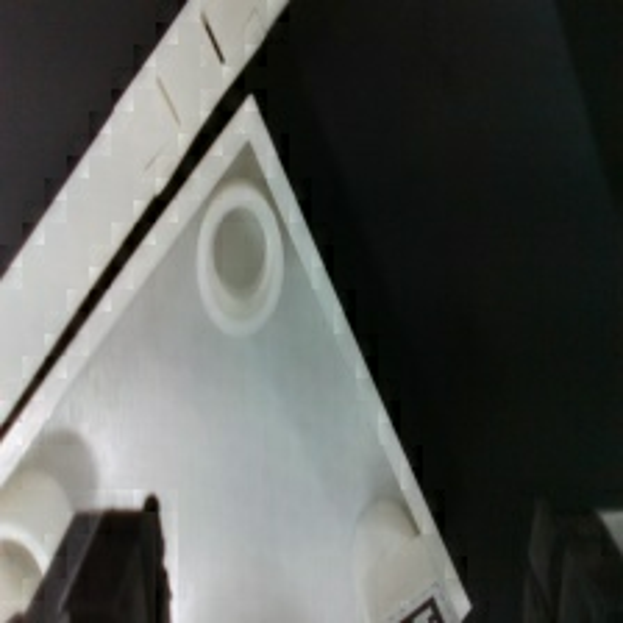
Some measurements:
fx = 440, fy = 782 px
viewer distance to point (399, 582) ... 188 mm
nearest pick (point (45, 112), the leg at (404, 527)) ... point (45, 112)
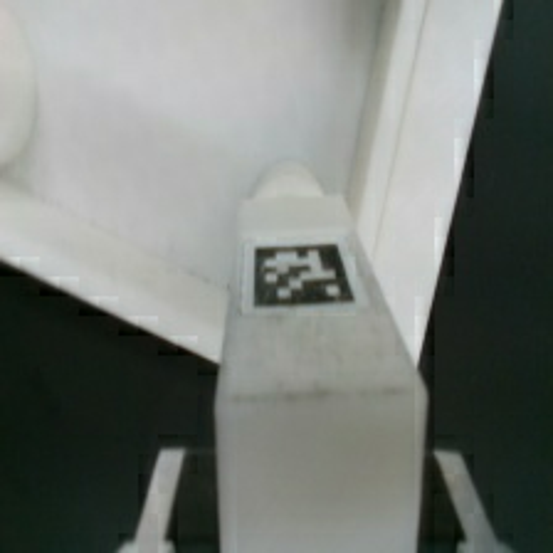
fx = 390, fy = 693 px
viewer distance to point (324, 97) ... 145 mm
